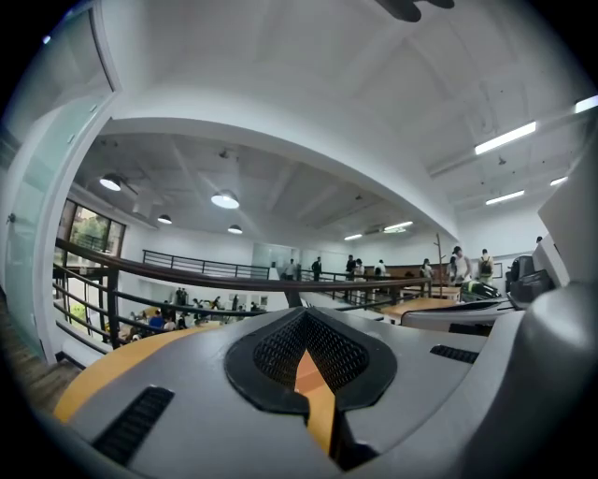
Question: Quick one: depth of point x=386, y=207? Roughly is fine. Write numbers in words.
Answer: fourteen feet

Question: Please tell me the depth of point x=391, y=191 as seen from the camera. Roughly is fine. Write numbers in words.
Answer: five feet

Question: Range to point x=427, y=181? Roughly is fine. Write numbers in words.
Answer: eight feet

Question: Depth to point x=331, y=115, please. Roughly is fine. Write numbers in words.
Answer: five feet

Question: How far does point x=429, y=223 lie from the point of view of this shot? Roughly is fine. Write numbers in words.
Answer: eight feet

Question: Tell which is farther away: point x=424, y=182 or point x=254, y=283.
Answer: point x=424, y=182

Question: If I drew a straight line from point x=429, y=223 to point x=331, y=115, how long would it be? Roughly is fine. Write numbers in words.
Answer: nine feet

